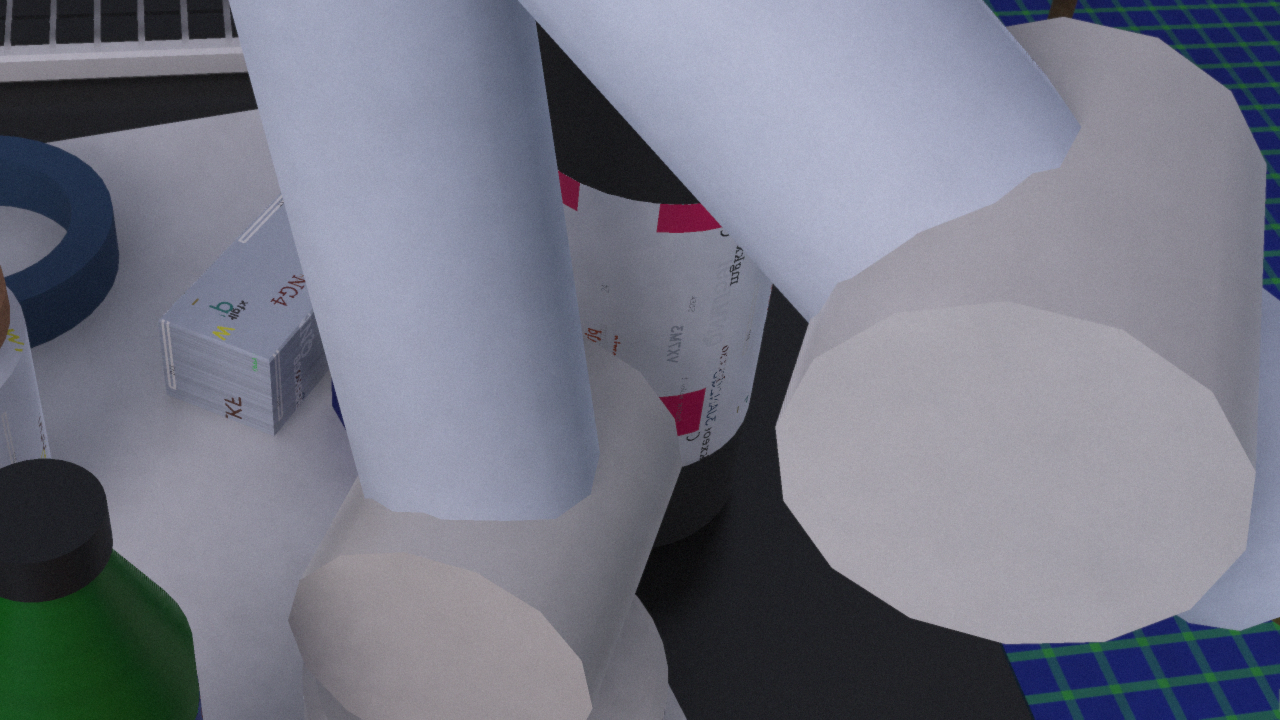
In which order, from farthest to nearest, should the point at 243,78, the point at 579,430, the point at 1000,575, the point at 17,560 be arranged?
the point at 243,78, the point at 579,430, the point at 17,560, the point at 1000,575

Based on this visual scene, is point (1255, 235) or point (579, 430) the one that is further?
point (579, 430)

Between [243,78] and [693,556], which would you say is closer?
[693,556]

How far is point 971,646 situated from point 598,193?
0.214 m

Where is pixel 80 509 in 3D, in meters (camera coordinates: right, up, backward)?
(-0.121, -0.032, -0.384)

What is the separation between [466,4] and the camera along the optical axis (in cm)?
36.5

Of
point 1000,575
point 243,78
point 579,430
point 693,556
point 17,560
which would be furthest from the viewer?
point 243,78

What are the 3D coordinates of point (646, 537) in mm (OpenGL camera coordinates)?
(2, -50, -498)

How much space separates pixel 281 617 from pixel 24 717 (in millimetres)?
194

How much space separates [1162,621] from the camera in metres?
1.580

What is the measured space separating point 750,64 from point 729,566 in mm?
339

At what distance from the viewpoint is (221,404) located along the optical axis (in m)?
0.645

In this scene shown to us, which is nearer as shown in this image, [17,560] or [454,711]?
[17,560]

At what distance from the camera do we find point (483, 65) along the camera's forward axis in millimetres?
376

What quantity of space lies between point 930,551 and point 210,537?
0.342 meters

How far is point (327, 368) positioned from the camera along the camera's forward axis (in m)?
0.670

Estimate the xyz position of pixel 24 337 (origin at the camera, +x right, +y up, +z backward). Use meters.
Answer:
(-0.190, 0.007, -0.551)

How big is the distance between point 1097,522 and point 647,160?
22.1 centimetres

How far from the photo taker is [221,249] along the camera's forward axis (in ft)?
2.350

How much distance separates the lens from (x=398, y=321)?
0.409 metres

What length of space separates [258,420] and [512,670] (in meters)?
0.217

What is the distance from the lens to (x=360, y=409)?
1.434 ft

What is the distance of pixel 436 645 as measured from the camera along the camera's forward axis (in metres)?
0.464
